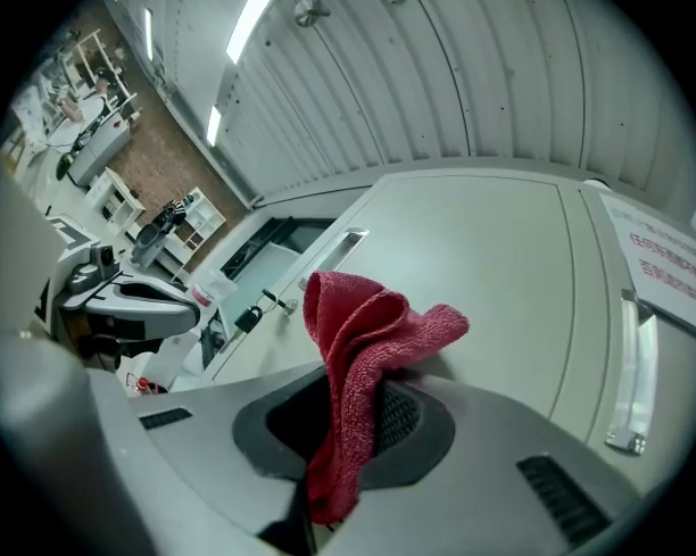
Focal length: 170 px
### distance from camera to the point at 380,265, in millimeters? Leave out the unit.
166

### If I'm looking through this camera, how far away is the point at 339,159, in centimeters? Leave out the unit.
161.6

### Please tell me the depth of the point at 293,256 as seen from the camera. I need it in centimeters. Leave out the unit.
203.5

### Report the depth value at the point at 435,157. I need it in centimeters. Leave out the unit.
103.9

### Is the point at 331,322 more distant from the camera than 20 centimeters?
no

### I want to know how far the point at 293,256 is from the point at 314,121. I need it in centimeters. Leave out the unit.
150.7

